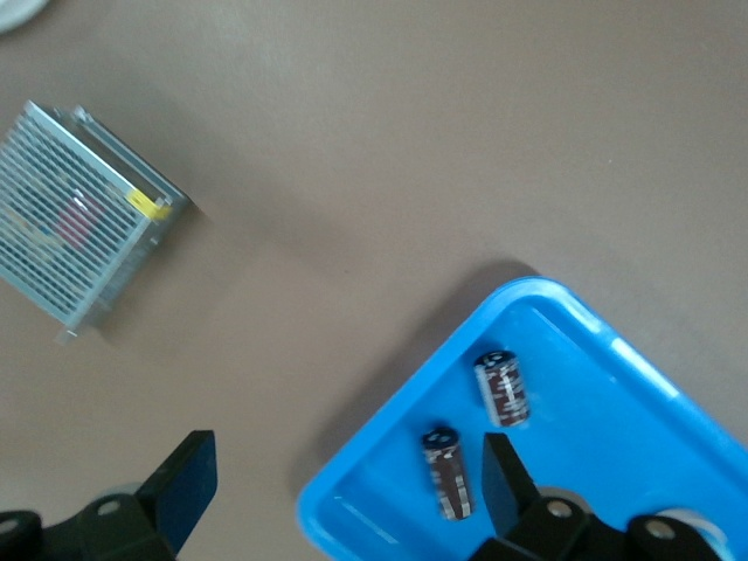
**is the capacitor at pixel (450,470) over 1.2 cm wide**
Yes

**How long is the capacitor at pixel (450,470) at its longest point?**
6.7 cm

